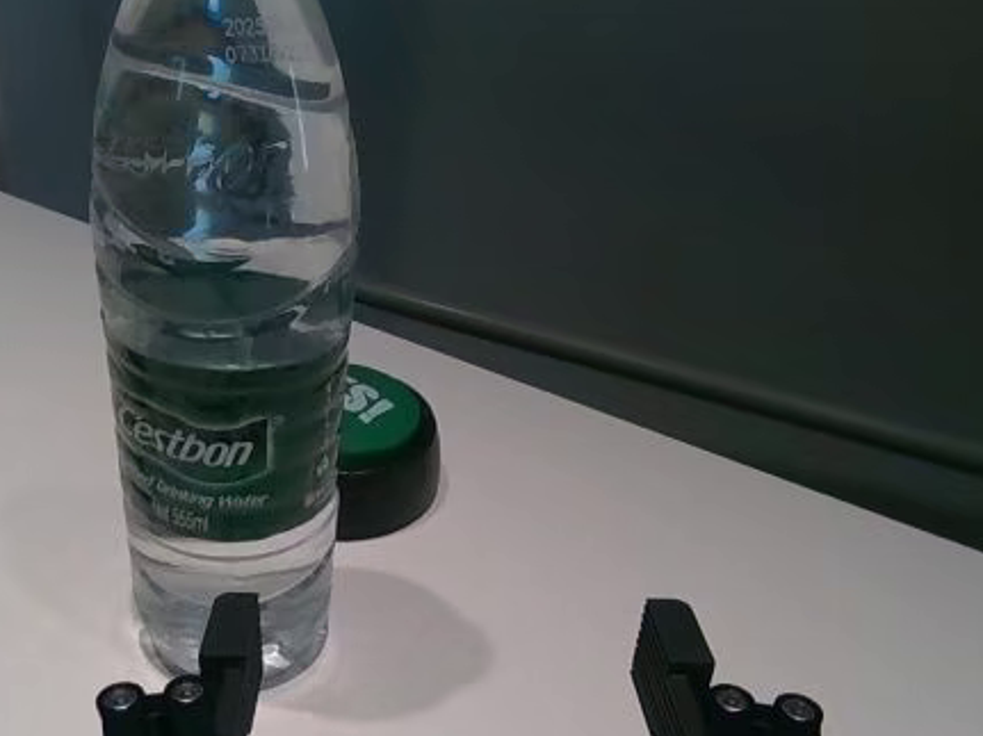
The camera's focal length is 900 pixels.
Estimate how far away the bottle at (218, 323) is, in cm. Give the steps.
Actual size ≈ 6.2 cm
Edges: (103, 323), (350, 323)
Size in pixels = 350 − 103 = 247 px
Depth = focal length × actual size / size in pixels = 900 × 6.2 / 247 = 22.6 cm
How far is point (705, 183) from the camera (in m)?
0.570
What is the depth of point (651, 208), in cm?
59.2
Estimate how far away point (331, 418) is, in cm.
25.6
